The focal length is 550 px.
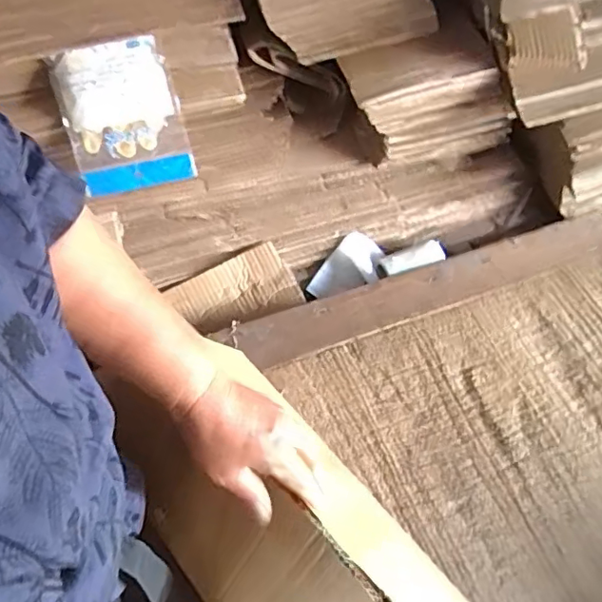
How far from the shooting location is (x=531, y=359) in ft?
2.525

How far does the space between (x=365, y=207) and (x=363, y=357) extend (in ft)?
0.816

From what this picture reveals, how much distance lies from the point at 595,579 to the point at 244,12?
773mm

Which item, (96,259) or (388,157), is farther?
(388,157)

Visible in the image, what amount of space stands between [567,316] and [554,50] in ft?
1.220

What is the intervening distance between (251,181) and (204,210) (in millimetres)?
82

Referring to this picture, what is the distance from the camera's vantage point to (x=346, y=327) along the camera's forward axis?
806 millimetres

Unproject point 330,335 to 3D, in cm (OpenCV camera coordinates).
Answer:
(4.3, 5.0, 79.6)

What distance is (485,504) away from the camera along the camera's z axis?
0.663m

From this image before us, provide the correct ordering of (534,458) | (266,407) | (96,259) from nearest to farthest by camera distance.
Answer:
(96,259), (266,407), (534,458)

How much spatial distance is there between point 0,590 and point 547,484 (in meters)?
0.646

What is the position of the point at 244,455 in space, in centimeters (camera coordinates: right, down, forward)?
(-4.2, 11.5, 41.0)

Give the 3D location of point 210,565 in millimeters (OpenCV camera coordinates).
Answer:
(-91, 266, 553)

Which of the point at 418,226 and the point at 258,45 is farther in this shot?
the point at 418,226

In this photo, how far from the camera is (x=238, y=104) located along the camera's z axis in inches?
29.04

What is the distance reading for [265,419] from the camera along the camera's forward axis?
42.0 centimetres

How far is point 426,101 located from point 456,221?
246 millimetres

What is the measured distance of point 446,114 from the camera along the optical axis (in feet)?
2.530

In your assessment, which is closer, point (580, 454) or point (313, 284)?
point (580, 454)

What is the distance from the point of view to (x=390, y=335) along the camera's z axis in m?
0.794

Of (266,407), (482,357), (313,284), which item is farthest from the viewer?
(313,284)

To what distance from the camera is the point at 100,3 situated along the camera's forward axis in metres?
0.606

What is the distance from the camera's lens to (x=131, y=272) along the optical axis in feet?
1.360
